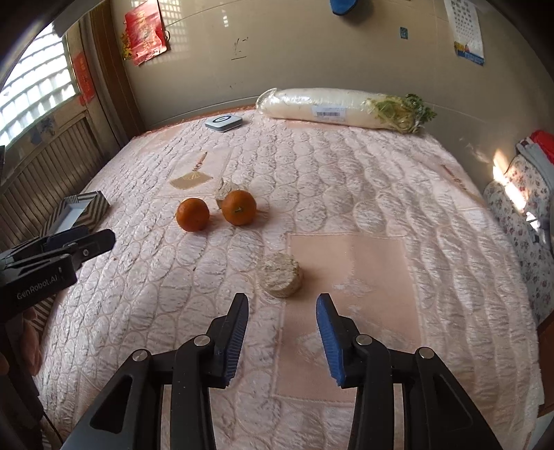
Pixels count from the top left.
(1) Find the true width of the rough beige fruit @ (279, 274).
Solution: about 3.2 cm
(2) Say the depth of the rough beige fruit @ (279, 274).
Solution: about 14.4 cm
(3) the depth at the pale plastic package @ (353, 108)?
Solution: about 28.6 cm
